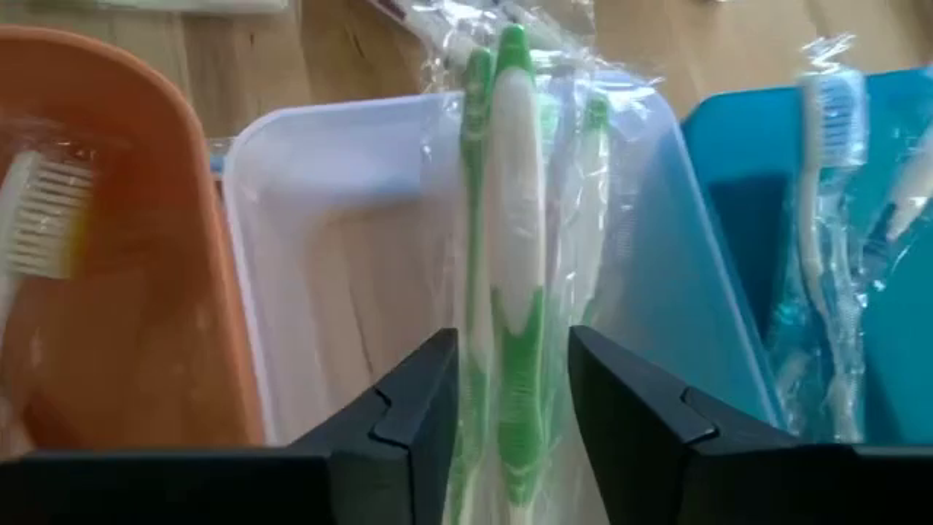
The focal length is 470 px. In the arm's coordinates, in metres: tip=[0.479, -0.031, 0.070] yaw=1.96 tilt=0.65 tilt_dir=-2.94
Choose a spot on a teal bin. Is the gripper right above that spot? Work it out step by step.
Teal bin: pixel (901, 350)
Going straight down, the gripper lands at: (516, 344)
Gap right in the picture ≈ 0.185 m
Gap up in the picture ≈ 0.007 m
Picture right, in the arm's axes = (cos(yaw), sin(yaw)) = (cos(1.96), sin(1.96)) = (-0.379, 0.925)
Picture up, in the arm's axes = (-sin(yaw), cos(yaw)) = (-0.925, -0.379)
Move = gap right × picture right + gap up × picture up = 0.185 × (-0.379, 0.925) + 0.007 × (-0.925, -0.379) = (-0.077, 0.168) m
Goal = tip + move = (0.479, -0.031) + (-0.077, 0.168) = (0.402, 0.137) m
Distance to move = √((-0.077)² + 0.168²) = 0.185 m
Lined up (within 0.02 m)? 0.185 ≥ 0.02, so no
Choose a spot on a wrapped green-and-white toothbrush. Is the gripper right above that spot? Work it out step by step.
Wrapped green-and-white toothbrush: pixel (508, 219)
Going straight down, the gripper lands at: (516, 344)
Gap right in the picture ≈ -0.005 m
Gap up in the picture ≈ 0.028 m
Picture right, in the arm's axes = (cos(yaw), sin(yaw)) = (cos(1.96), sin(1.96)) = (-0.379, 0.925)
Picture up, in the arm's axes = (-sin(yaw), cos(yaw)) = (-0.925, -0.379)
Move = gap right × picture right + gap up × picture up = -0.005 × (-0.379, 0.925) + 0.028 × (-0.925, -0.379) = (-0.024, -0.015) m
Goal = tip + move = (0.479, -0.031) + (-0.024, -0.015) = (0.455, -0.046) m
Distance to move = √((-0.024)² + (-0.015)²) = 0.028 m
Lined up (within 0.02 m)? 0.028 ≥ 0.02, so no
